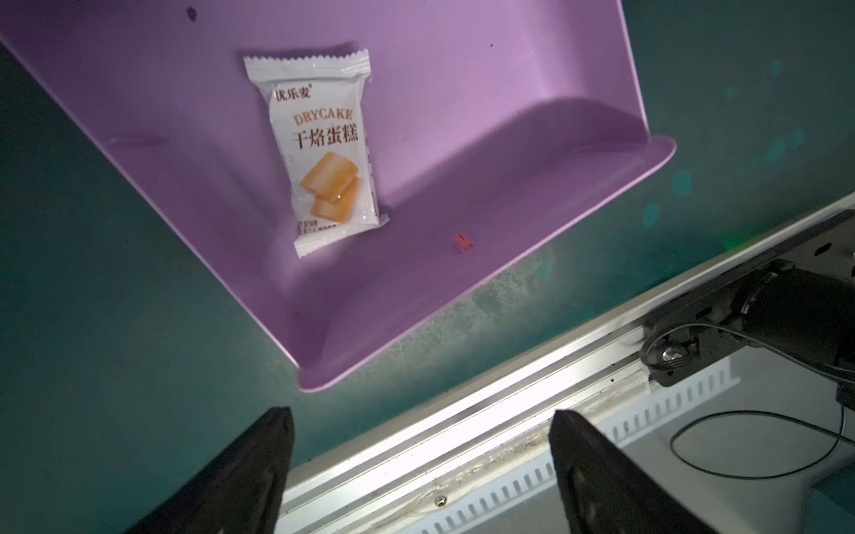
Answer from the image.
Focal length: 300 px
In the left-right direction, the pulled-out purple plastic drawer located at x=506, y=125 is displaced from the claw by 48 mm right.
In this image, the white cookie packet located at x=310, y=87 sits on the gripper's left.
Looking down the gripper's axis, the fingertips are behind the pulled-out purple plastic drawer by 125 mm.
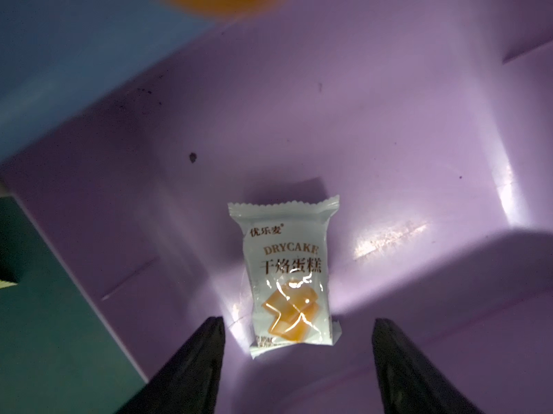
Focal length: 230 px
In the left-right direction, the pulled-out purple plastic drawer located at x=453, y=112 is displaced from the claw by 75 mm right.
Looking down the gripper's axis, the fingertips are behind the white cookie packet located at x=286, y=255 by 28 mm.
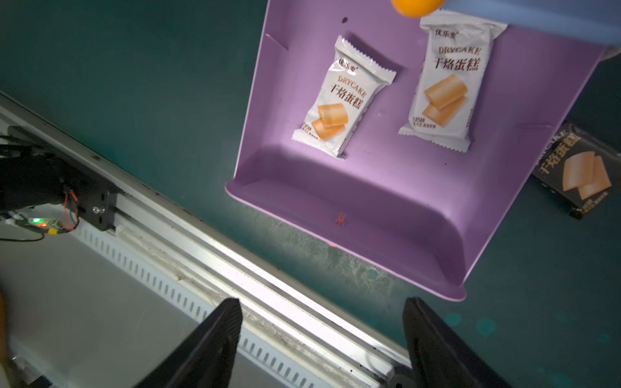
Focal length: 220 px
In the left-right direction, the packet located at x=354, y=80 is displaced from the claw by 29 mm right.
Looking down the gripper's axis, the fingertips are behind the purple drawer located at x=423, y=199 by 115 mm.
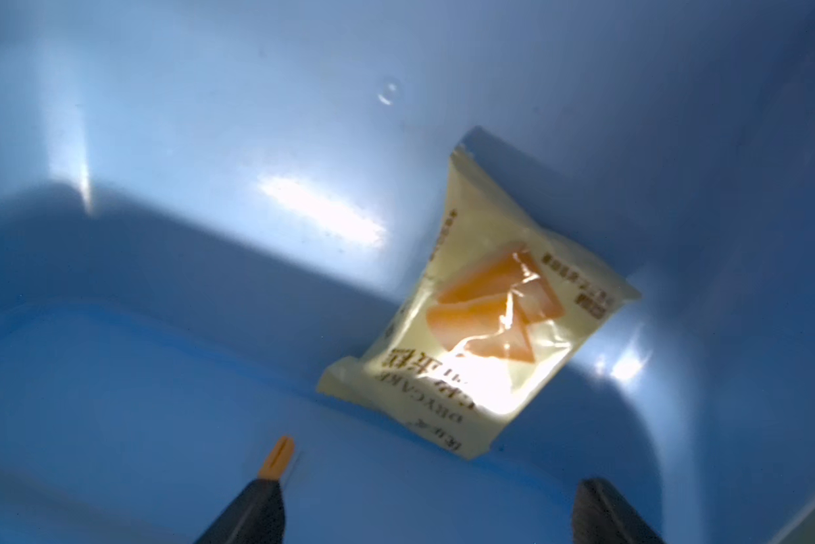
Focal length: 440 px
In the left-right direction, the pale yellow packet is displaced from the claw by 25 mm right.
Looking down the gripper's axis, the fingertips are behind the pale yellow packet by 49 mm.
